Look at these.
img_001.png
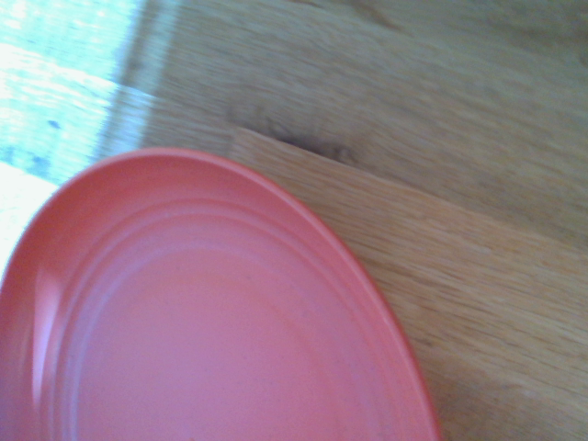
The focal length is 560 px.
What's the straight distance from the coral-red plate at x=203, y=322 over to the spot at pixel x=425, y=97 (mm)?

about 113 mm

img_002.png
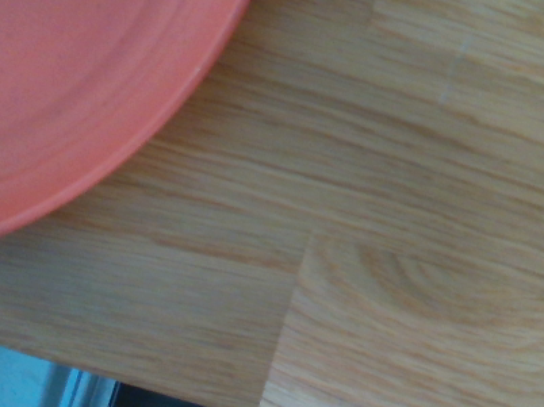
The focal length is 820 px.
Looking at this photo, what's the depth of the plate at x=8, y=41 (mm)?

about 200 mm

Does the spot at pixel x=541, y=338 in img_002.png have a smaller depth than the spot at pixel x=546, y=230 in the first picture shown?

no

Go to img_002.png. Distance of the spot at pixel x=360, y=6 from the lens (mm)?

about 205 mm

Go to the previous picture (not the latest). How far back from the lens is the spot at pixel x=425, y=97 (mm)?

about 188 mm

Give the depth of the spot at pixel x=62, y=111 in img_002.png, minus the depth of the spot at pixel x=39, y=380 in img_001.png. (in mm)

-31 mm

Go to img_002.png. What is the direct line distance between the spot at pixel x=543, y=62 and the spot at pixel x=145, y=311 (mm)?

about 117 mm

